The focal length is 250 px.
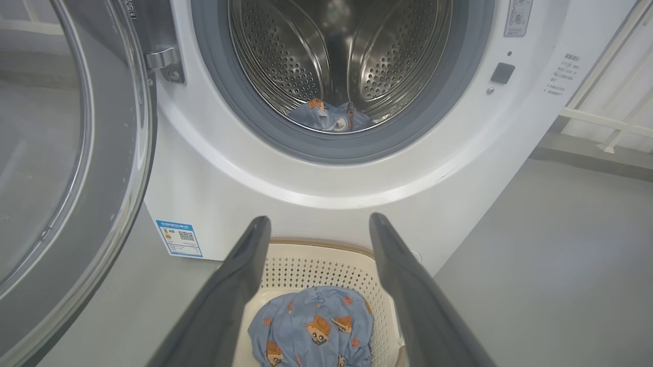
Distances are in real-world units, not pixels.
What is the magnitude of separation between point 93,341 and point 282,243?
0.337 metres

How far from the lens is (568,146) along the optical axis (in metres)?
1.150

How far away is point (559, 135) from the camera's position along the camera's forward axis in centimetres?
119.4

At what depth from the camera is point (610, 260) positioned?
693mm

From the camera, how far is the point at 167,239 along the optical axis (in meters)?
0.478

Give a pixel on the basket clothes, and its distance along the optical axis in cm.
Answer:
(310, 325), 41.3 cm

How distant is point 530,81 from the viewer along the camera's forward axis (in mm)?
280

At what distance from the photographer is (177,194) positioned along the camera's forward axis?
1.306ft

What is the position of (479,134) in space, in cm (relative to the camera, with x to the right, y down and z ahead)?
(20.2, -5.8, 33.2)

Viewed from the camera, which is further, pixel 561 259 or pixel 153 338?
pixel 561 259

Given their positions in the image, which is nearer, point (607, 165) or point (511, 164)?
point (511, 164)

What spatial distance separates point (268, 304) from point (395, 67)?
1.463 ft

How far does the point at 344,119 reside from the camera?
15.07 inches

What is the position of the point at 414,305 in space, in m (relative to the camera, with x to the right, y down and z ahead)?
(0.024, 0.034, 0.068)

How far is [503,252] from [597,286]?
245 mm

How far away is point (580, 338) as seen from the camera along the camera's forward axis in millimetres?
503

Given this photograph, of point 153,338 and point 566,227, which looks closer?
point 153,338

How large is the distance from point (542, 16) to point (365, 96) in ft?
0.679
